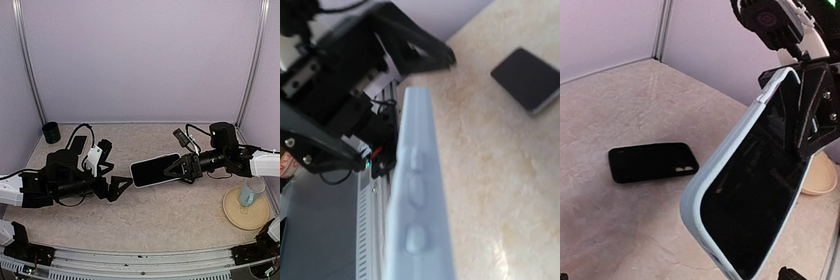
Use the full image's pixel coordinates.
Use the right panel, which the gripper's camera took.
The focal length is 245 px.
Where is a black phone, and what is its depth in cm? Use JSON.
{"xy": [653, 161], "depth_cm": 42.6}
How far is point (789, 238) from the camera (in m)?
0.363
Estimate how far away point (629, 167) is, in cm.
40.5
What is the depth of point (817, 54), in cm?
17.8
